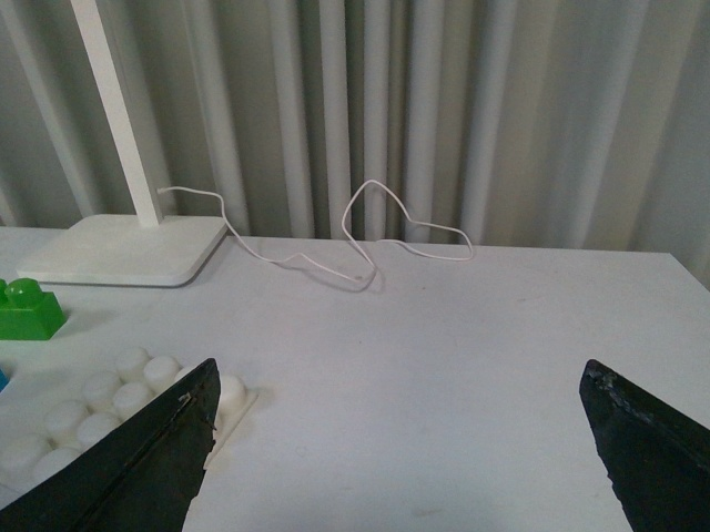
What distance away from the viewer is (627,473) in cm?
8.4

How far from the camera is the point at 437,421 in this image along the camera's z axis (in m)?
0.338

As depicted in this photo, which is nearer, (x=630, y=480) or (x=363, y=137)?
(x=630, y=480)

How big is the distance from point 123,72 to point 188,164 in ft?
0.482

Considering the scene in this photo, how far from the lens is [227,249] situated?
0.579m

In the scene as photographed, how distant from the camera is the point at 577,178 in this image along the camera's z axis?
1.822 ft

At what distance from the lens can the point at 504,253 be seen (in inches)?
22.33

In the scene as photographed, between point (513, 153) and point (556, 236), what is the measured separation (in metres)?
0.134

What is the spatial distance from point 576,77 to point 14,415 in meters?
0.660

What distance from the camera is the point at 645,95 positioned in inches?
20.37

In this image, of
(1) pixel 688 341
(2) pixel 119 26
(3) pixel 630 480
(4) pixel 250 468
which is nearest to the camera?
(3) pixel 630 480

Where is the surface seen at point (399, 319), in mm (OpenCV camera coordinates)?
(45, 49, 448)

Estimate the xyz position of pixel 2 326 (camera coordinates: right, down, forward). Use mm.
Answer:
(-337, 53, 418)

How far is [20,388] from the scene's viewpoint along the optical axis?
37.2cm

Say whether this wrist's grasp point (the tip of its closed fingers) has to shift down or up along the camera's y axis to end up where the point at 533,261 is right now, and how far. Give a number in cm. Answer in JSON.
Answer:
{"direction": "up", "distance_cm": 3.5}

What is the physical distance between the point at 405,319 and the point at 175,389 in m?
0.373

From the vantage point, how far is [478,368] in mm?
385

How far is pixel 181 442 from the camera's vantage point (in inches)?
3.21

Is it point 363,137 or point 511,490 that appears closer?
point 511,490

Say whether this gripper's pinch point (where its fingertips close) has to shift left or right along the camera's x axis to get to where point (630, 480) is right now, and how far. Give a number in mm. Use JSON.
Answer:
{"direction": "right", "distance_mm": 45}

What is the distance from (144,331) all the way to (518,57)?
0.509 m

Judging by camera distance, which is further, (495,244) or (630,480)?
(495,244)

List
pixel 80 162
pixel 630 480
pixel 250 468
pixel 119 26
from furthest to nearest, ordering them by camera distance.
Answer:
pixel 80 162
pixel 119 26
pixel 250 468
pixel 630 480

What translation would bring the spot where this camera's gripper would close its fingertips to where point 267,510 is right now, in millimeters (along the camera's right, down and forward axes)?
(-63, 129, 178)

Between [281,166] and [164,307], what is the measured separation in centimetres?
26.0

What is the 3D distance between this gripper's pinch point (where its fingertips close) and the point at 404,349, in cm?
31.4

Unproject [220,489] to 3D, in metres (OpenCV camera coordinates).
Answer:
(-0.090, 0.145, 0.291)
